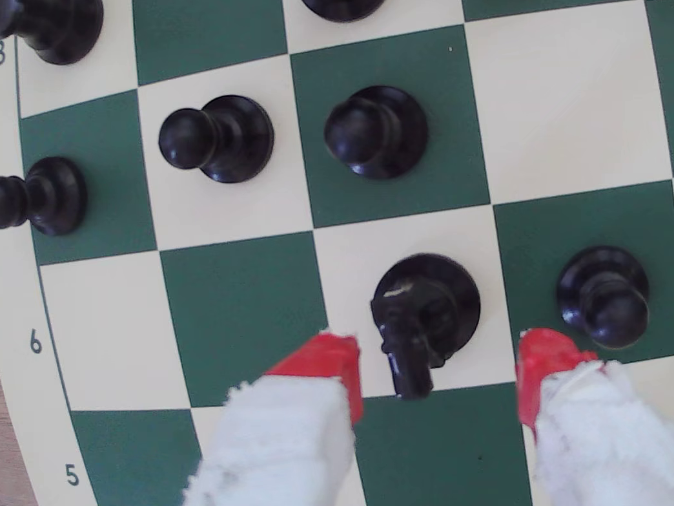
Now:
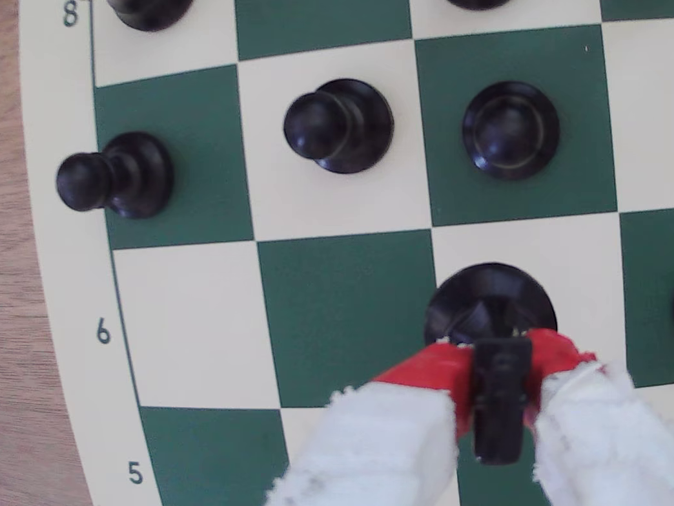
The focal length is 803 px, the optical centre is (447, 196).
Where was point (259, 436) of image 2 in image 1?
[174, 434]
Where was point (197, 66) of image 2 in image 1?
[104, 93]
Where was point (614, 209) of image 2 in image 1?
[487, 201]
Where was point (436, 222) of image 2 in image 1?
[316, 224]
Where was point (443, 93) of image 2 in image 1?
[317, 102]
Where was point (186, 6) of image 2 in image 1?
[94, 40]
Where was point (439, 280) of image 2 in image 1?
[324, 279]
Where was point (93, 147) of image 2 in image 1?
[17, 172]
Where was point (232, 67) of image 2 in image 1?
[133, 92]
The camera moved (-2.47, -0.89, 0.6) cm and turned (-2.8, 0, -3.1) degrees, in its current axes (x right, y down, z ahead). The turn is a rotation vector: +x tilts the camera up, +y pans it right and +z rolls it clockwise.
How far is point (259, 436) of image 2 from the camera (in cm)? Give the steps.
Same point in image 1: (174, 434)
Lens distortion: too large to triangulate
Depth by eye ≈ 16.8 cm
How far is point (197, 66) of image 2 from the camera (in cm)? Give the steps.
Same point in image 1: (104, 93)
Lens distortion: too large to triangulate
Depth by eye ≈ 16.0 cm
